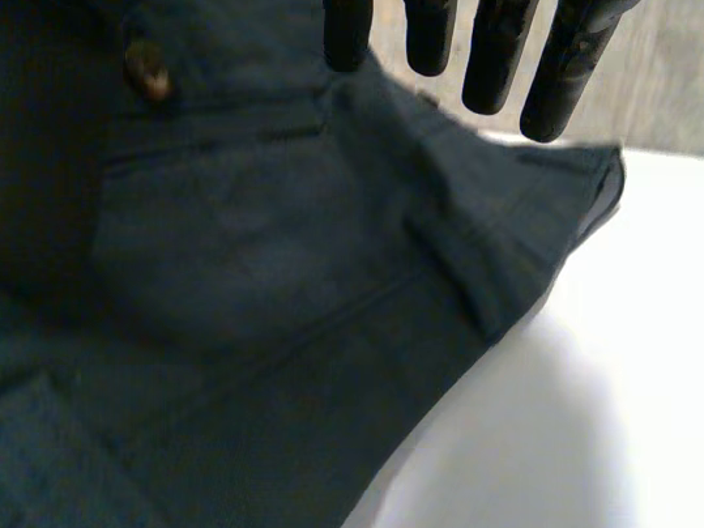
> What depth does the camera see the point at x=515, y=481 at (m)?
~0.239 metres
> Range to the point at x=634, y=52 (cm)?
~54.9 centimetres
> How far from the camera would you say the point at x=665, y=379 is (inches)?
~11.1 inches
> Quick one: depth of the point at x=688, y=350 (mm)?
~297 millimetres
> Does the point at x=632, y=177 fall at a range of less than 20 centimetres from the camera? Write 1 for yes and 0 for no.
0
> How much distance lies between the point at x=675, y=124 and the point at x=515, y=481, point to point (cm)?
~47.7 centimetres
